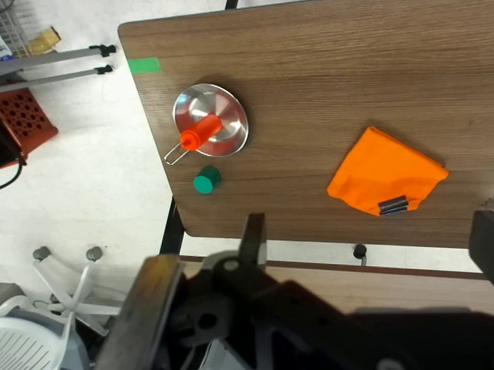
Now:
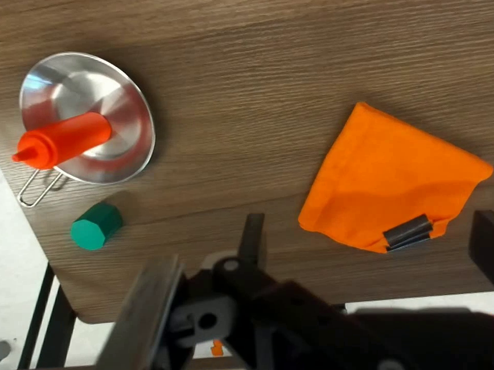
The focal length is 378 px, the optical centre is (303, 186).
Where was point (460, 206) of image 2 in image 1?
[427, 192]
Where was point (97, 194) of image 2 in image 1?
[209, 161]
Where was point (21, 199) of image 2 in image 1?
[166, 159]
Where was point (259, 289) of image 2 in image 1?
on the gripper
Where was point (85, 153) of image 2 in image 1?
[208, 139]
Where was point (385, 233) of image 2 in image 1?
[379, 204]
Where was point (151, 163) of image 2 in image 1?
[243, 147]
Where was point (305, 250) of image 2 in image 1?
[330, 208]
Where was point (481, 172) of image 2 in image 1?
[441, 174]
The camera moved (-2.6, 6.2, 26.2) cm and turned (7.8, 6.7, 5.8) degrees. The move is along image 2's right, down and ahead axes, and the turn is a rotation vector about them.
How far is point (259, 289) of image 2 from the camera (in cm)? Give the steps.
In image 1: it moves with the camera, so can't triangulate
Depth ≈ 10.4 cm
